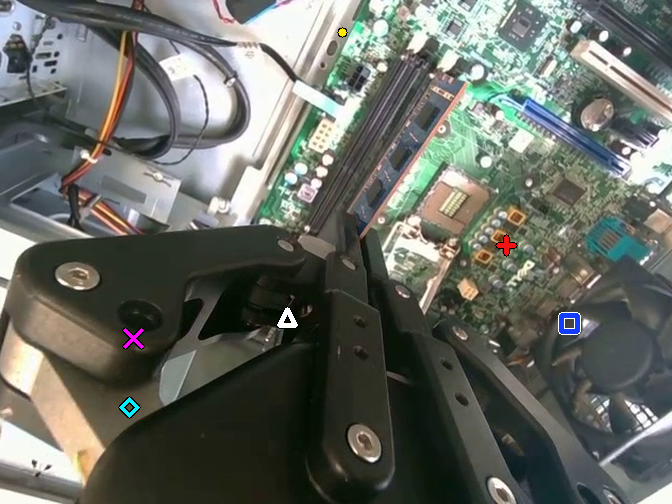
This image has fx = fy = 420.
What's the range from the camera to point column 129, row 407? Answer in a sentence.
Relative to the camera, point column 129, row 407 sits at a depth of 64 millimetres.
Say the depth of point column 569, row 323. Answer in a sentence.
Measured from the camera, point column 569, row 323 is 281 millimetres away.
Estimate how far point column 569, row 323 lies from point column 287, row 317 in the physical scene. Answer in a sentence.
As the crow flies, point column 287, row 317 to point column 569, row 323 is 243 millimetres.
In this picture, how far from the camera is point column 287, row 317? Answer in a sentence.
The camera is separated from point column 287, row 317 by 110 millimetres.
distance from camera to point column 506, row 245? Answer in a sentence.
As far as I can tell, point column 506, row 245 is 314 millimetres from the camera.
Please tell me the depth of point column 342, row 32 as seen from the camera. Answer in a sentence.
The picture puts point column 342, row 32 at a depth of 253 millimetres.
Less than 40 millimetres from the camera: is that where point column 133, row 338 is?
Nope
